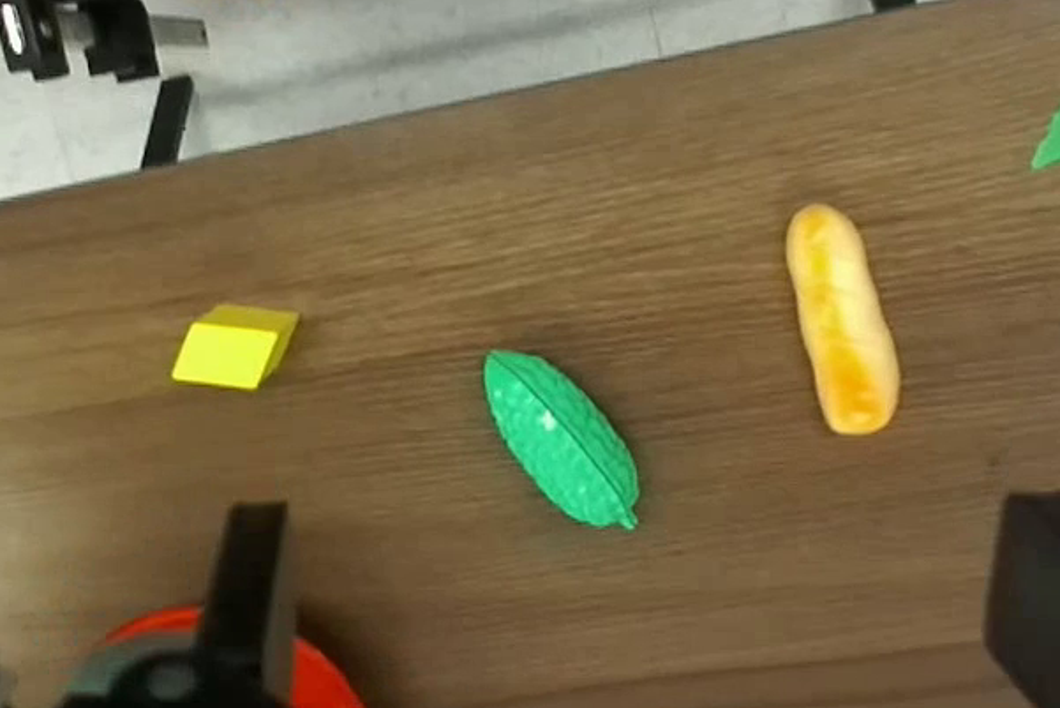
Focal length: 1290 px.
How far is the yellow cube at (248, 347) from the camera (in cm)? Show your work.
Real size ≈ 4.9 cm
Endpoints: (184, 340), (284, 352)
Apparent size = √((284 - 184)² + (352 - 340)²) = 101 px
Depth = focal length × real size / apparent size = 1290 × 4.9 / 101 = 62.6 cm
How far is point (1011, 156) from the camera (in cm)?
53.0
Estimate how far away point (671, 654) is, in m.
0.619
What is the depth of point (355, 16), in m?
1.262
